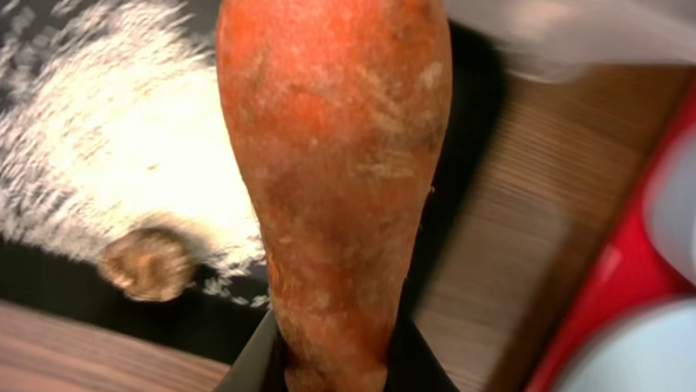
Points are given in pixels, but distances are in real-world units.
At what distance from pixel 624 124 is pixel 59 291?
13.24 inches

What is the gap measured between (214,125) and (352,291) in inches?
6.11

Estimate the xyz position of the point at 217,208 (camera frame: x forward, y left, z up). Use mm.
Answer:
(208, 72, -7)

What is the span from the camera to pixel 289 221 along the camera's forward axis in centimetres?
6.4

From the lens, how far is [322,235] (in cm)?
6.4

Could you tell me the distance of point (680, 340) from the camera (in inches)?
9.98

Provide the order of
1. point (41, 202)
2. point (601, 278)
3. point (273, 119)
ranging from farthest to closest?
point (601, 278), point (41, 202), point (273, 119)

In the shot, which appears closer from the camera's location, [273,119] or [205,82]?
[273,119]

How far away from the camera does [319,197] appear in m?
0.06

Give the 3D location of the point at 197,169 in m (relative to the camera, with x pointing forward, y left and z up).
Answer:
(0.202, 0.080, 0.014)

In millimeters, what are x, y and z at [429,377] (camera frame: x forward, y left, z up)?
(62, -13, -29)

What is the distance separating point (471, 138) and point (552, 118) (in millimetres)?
47

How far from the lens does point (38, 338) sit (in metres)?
0.23

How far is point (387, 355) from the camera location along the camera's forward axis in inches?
3.22

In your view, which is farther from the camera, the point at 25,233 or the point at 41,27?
the point at 25,233

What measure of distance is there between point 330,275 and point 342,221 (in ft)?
0.04

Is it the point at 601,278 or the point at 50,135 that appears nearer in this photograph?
the point at 50,135

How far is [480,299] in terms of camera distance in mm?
239

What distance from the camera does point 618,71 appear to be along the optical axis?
0.21 metres

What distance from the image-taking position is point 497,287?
9.36 inches

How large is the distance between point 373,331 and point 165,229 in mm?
171

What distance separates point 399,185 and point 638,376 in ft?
0.97

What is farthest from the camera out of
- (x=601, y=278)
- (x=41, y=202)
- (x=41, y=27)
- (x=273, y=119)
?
(x=601, y=278)
